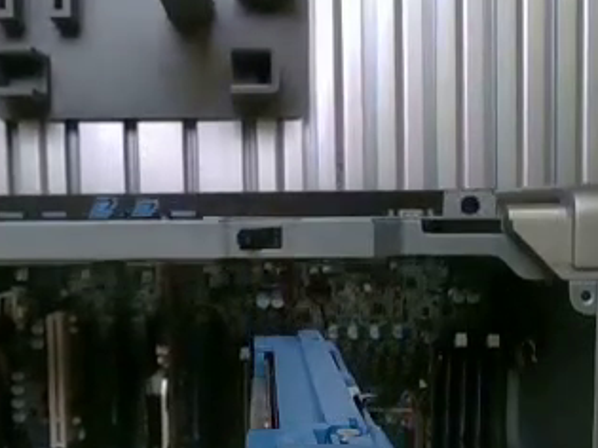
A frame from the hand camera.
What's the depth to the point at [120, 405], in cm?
47.3 centimetres.
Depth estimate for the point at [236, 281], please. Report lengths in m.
0.476 metres.
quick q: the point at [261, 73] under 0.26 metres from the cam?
No.
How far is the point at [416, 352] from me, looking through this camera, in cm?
48.2 centimetres.
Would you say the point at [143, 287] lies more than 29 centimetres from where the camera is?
Yes.
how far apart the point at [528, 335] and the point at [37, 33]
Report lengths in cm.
36.1 centimetres.
